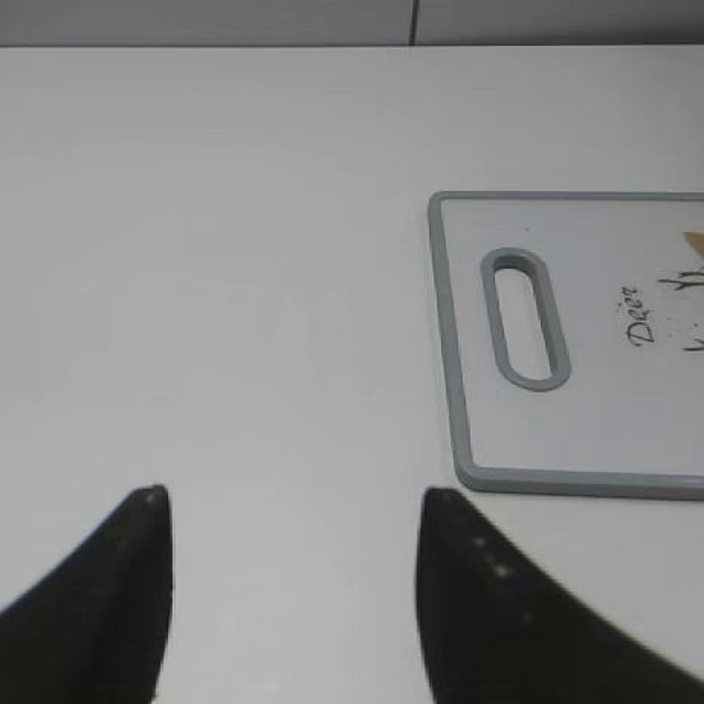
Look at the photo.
Q: how far ahead along the gripper direction is the cutting board at (x=460, y=384)
(Unit: centimetres)
A: around 27.6cm
Q: How far is the cutting board at (x=460, y=384) laterally from where the fingertips are? (Unit: centimetres)
A: right 9.5cm
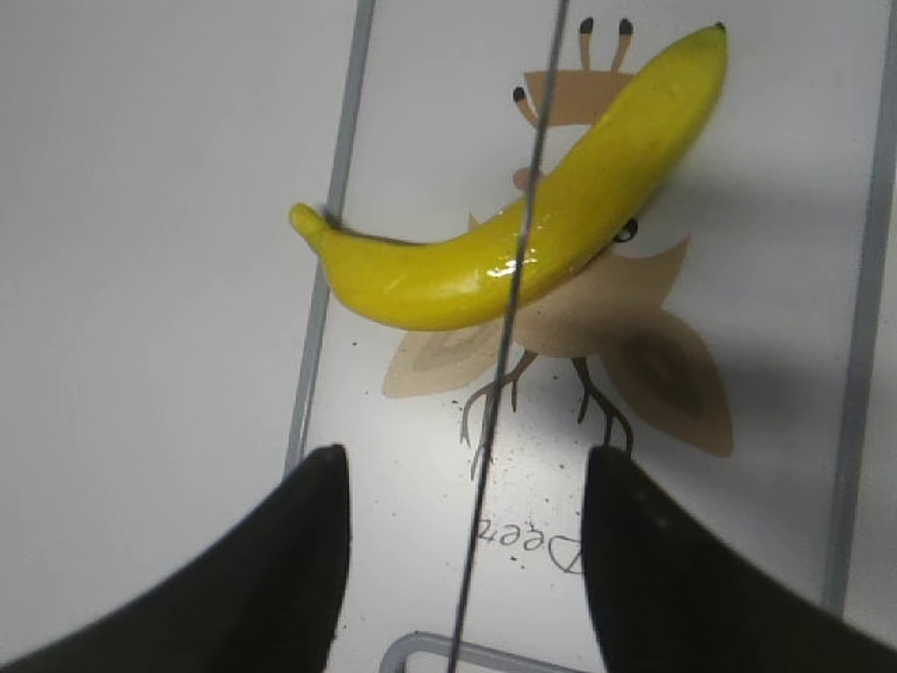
Q: how far ahead along the gripper direction is the board at (x=785, y=324)
(Unit: centimetres)
A: around 14.4cm
Q: How far is the board at (x=785, y=324) laterally from where the fingertips are? (Unit: centimetres)
A: right 12.3cm
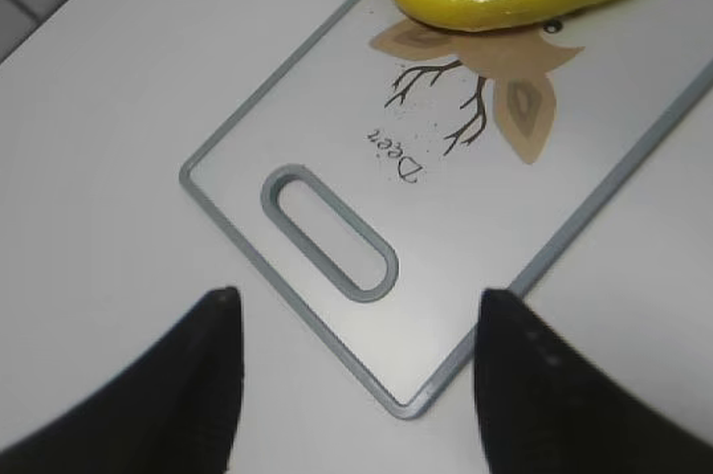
Q: how far ahead along the gripper direction is the board at (x=581, y=199)
(Unit: centimetres)
A: around 24.4cm
Q: How far is the board at (x=581, y=199) laterally from where the fingertips are? (Unit: centimetres)
A: right 13.2cm
